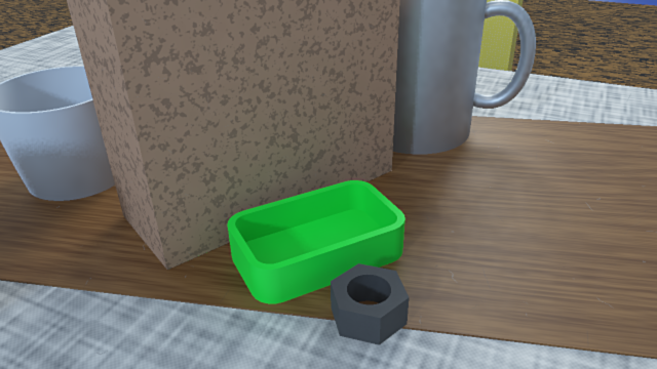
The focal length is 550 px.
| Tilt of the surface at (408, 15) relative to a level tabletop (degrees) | 90 |
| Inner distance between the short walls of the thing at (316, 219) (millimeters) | 79 |
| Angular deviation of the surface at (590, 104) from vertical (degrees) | 90 |
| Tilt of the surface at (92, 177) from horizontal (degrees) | 82 |
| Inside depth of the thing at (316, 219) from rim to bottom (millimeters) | 18 |
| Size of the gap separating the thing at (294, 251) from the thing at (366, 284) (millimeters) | 10 |
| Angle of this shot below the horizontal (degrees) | 32 |
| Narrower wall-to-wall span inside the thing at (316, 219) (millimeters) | 45 |
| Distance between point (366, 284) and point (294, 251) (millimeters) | 51 |
